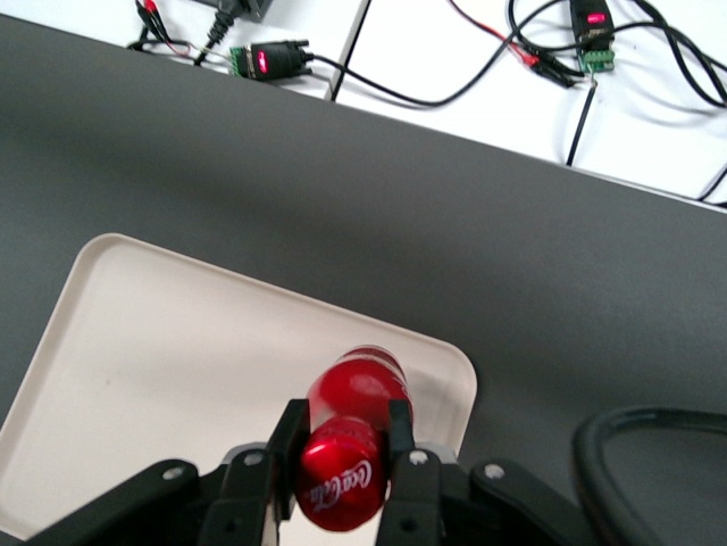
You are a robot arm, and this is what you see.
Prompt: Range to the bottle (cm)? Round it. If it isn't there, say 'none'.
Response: It's about 12 cm away.

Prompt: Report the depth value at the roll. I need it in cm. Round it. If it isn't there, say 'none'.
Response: none

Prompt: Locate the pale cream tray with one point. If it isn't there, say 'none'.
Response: [172, 354]

